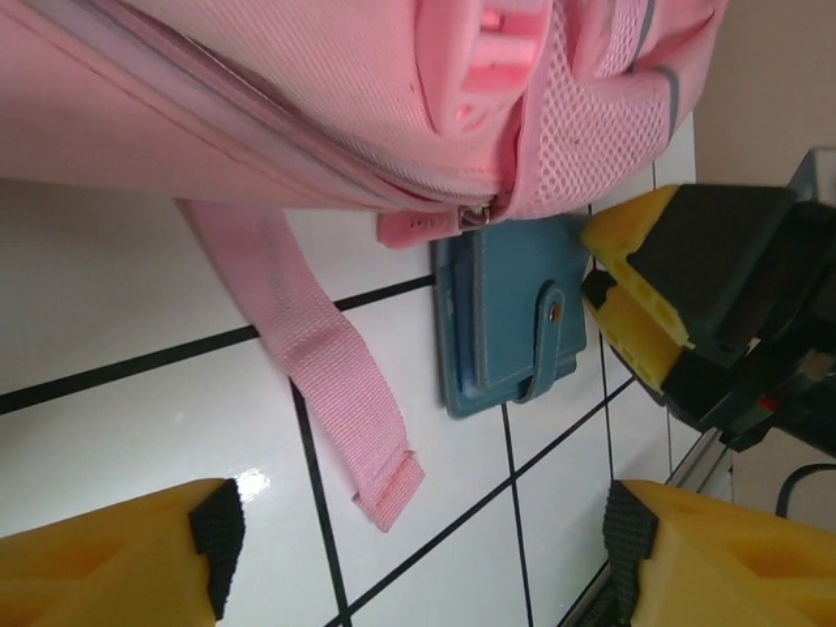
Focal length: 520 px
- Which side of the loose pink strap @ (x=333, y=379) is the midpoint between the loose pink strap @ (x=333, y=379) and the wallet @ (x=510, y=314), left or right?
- right
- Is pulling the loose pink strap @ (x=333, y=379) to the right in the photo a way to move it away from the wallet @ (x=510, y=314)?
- no
